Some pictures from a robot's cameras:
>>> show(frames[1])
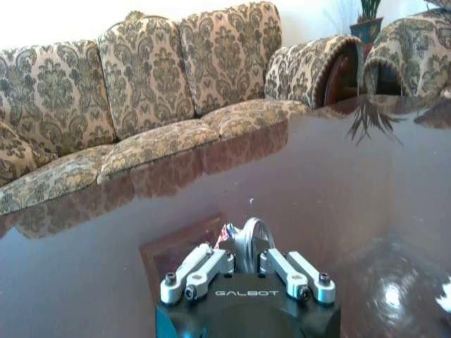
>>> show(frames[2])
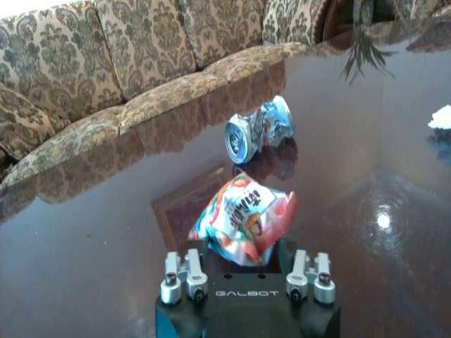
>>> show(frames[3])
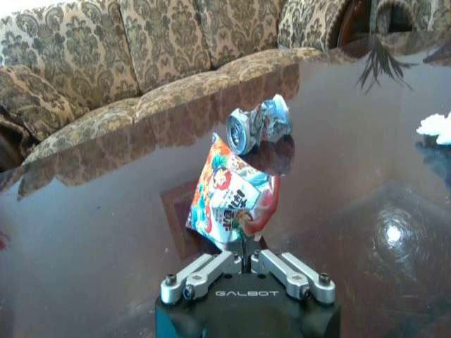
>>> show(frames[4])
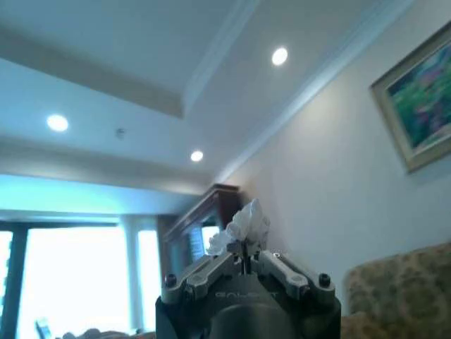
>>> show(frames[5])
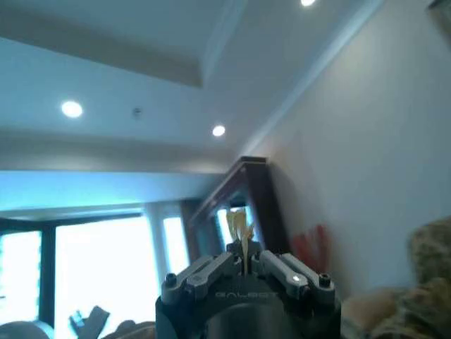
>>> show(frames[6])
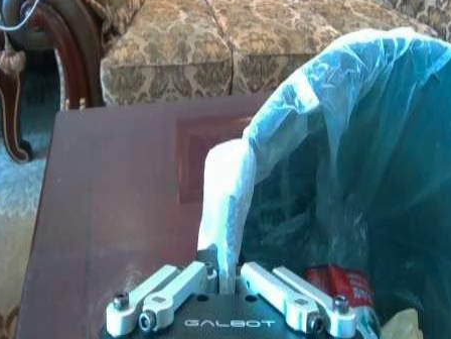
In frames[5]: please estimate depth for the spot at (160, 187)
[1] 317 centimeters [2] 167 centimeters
1

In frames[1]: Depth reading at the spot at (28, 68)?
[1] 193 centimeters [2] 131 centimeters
2

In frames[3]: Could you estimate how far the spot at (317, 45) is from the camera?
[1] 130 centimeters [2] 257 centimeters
1

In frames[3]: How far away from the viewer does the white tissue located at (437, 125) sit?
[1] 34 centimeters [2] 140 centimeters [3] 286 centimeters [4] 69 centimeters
1

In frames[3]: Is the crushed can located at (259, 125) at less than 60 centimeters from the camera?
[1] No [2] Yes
2

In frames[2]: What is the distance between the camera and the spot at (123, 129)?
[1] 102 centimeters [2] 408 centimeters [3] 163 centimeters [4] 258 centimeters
1

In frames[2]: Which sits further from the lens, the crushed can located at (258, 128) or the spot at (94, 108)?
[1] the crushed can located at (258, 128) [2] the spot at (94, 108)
2

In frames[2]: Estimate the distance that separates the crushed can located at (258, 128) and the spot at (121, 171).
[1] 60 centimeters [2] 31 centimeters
2

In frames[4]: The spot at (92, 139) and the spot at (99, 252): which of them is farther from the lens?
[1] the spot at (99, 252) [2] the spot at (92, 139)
1

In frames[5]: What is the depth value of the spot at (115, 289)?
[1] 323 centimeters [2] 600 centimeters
1

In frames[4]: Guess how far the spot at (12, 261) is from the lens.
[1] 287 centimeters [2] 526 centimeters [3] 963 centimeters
1

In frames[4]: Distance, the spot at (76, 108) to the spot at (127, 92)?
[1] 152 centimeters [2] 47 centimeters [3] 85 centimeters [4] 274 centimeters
2

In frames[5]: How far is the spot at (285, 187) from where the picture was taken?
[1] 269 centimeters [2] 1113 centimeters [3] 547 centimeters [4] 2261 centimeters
1

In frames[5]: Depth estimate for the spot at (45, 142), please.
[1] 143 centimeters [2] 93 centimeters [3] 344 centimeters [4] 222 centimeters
4

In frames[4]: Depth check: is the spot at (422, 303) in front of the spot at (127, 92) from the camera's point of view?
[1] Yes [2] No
1

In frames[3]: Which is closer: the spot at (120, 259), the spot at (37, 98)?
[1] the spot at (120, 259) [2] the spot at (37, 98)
1

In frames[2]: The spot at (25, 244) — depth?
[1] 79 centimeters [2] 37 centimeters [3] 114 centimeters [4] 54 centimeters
2

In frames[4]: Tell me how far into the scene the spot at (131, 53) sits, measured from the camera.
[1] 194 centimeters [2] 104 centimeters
1

